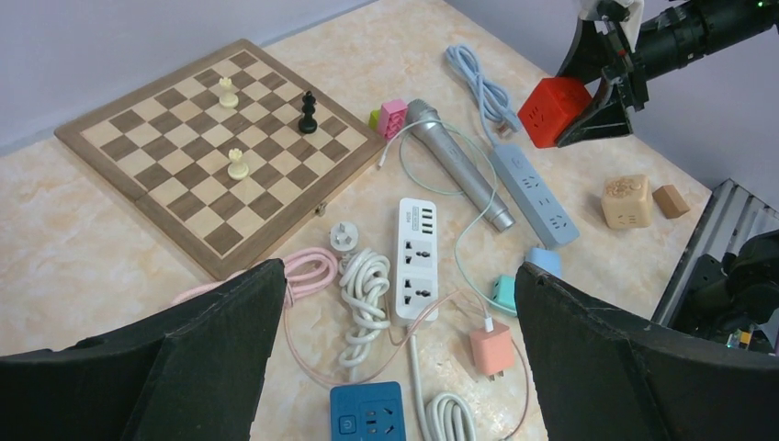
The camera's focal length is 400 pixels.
> Suppose the gripper picks items starting from the bottom of the frame and working up. Which of the white power strip at pixel (414, 266) or the blue power strip at pixel (366, 404) does it pick second?
the white power strip
> Would choosing the orange plug adapter at pixel (491, 344) be an error if the request was for whichever of the orange plug adapter at pixel (491, 344) and the blue power strip at pixel (366, 404) is further left in the image?
yes
